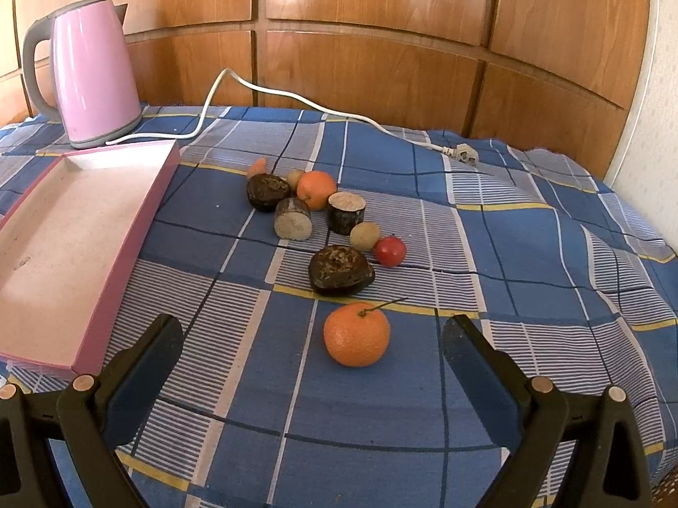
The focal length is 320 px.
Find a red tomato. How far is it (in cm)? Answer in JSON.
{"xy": [388, 249], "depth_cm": 24.1}
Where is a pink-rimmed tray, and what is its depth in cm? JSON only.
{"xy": [60, 256], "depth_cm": 21.8}
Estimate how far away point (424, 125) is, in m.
0.501
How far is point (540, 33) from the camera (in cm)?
35.1
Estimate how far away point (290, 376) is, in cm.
16.9
